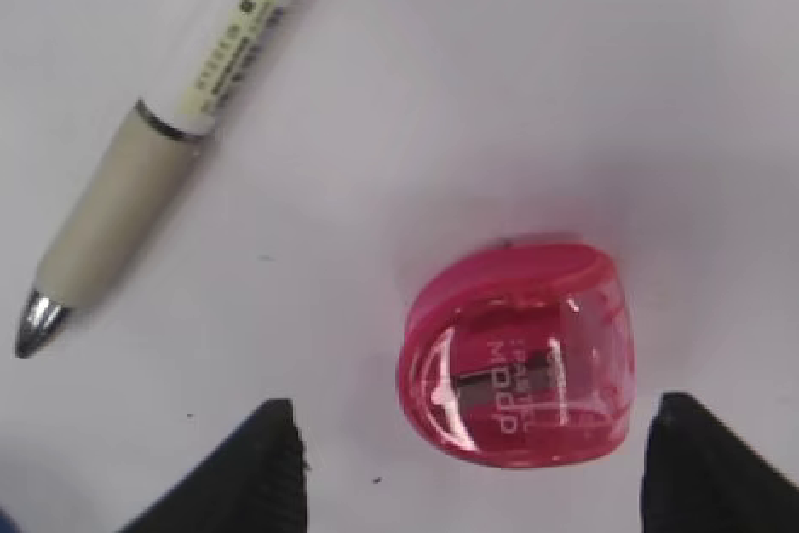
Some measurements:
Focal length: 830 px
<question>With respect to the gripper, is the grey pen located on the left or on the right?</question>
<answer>Left.</answer>
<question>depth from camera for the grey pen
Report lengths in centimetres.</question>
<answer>13.5 cm.</answer>
